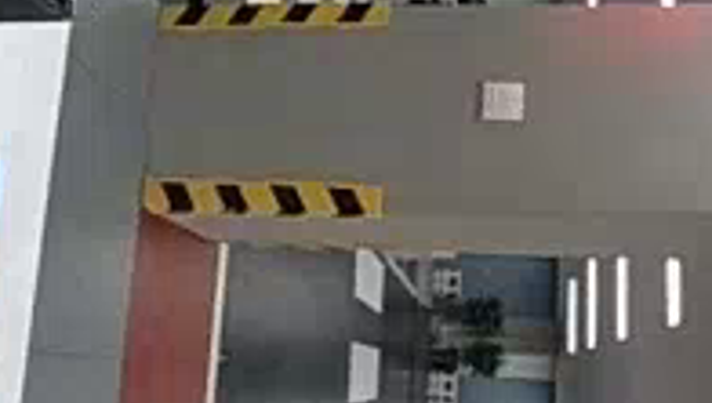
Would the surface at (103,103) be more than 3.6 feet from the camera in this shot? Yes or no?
yes

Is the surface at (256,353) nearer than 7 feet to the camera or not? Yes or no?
no

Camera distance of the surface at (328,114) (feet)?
about 8.4 feet

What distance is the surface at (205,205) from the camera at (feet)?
about 8.5 feet

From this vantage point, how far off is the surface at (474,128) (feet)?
about 8.1 feet

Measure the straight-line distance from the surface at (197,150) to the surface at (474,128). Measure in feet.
about 2.9 feet

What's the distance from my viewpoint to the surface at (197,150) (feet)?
about 8.5 feet

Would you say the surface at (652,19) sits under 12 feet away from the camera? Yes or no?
yes

